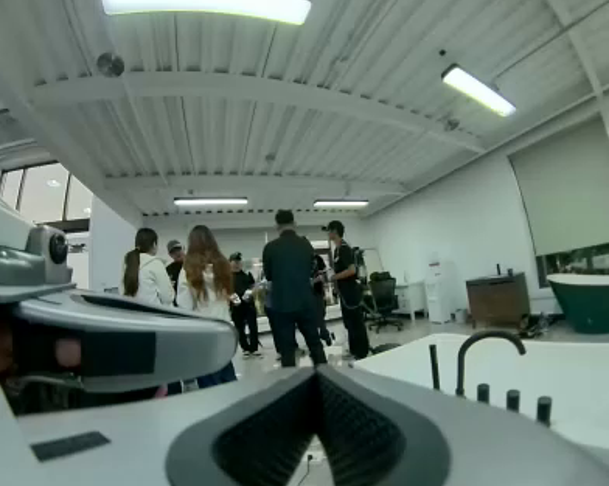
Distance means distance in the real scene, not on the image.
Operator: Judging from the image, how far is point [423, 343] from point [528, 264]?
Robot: 2.8 meters
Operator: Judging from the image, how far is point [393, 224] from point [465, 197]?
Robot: 1.9 meters
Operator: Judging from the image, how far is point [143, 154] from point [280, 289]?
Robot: 2.5 meters
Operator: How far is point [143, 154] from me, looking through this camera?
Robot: 2.6 meters
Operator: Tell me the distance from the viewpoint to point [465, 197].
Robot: 3.5 meters
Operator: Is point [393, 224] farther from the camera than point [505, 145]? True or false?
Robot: true
